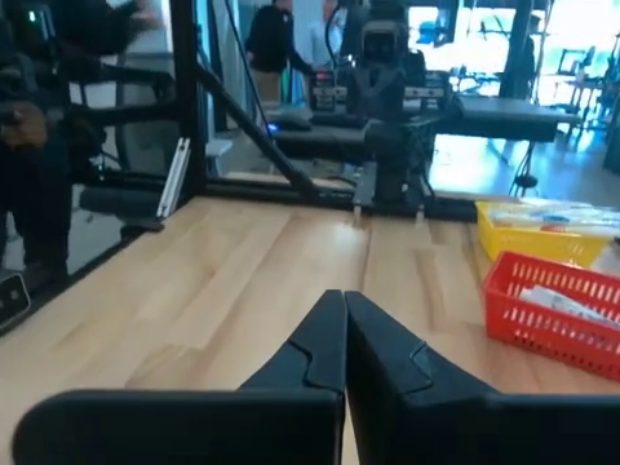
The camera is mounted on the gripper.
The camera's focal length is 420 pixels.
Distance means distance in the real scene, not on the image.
Measure the straight-line distance from the spot at pixel (562, 54) to the spot at pixel (280, 235). No need to be exact.
About 152 in
Camera-to-spot at pixel (224, 319) range? No need to be exact.
About 17 in
Pick the farther one: the spot at pixel (103, 142) or the spot at pixel (280, 235).
The spot at pixel (103, 142)
Which of the two, the spot at pixel (562, 54) or the spot at pixel (323, 85), is further from the camera?
The spot at pixel (562, 54)
how far behind the spot at pixel (512, 134), depth-wise, is the spot at pixel (587, 193)? No need to be exact.
About 104 in
Could you tell me how far apart the spot at pixel (587, 193) and the spot at pixel (323, 85) really are? No need to be exact.
About 154 in
